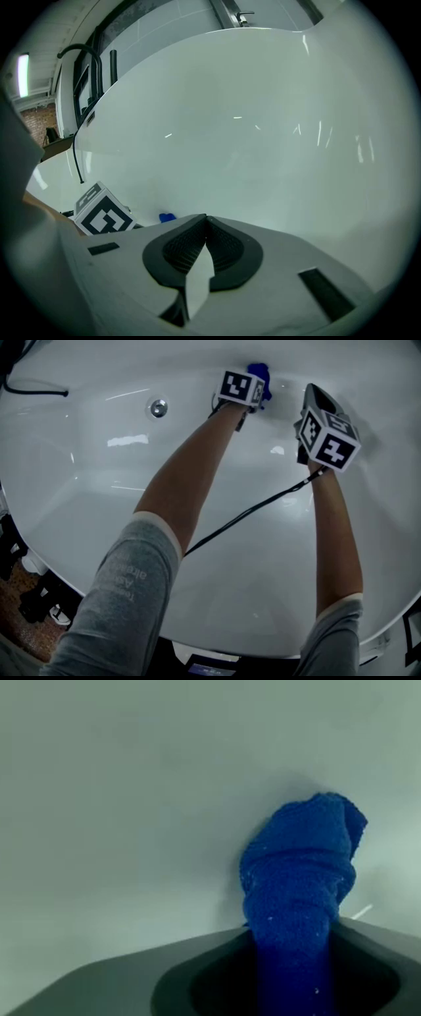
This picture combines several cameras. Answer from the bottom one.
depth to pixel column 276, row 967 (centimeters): 7
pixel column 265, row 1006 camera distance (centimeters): 7
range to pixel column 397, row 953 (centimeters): 4
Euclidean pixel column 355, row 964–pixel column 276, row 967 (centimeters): 3
